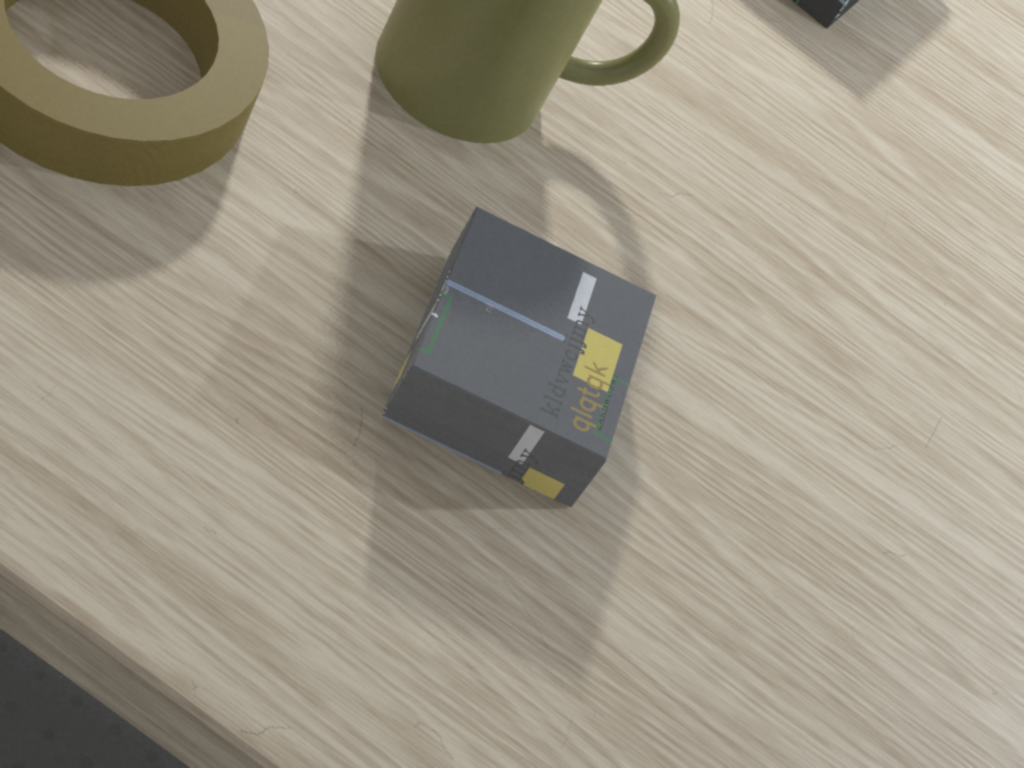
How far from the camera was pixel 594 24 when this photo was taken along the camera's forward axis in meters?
0.843

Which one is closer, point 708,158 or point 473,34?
point 473,34

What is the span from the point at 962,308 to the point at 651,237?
0.464 feet

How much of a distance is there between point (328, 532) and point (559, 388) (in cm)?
9.3

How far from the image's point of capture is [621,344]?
697 millimetres

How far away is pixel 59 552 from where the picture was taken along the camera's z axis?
0.602 meters

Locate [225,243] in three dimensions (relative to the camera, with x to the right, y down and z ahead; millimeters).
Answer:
(-99, -49, 697)

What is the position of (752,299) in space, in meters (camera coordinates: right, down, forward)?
(0.094, -0.033, 0.782)

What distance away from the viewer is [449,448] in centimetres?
68.0

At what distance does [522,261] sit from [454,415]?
0.068 metres

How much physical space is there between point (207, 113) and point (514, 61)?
0.118 metres

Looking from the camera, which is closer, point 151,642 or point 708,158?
point 151,642

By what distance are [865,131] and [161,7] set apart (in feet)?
1.022

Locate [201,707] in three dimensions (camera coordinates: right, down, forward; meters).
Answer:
(-0.091, 0.095, 0.590)

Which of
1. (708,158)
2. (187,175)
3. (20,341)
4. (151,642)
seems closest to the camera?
(151,642)

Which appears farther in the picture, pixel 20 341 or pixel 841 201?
pixel 841 201

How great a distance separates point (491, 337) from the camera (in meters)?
0.676

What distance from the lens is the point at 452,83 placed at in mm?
750

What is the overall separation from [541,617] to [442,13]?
0.749 feet

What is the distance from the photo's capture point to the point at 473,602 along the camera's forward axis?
0.649 m

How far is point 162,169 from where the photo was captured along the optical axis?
69.4 cm

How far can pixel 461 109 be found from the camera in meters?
0.759

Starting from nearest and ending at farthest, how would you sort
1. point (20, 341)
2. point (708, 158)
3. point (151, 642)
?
1. point (151, 642)
2. point (20, 341)
3. point (708, 158)
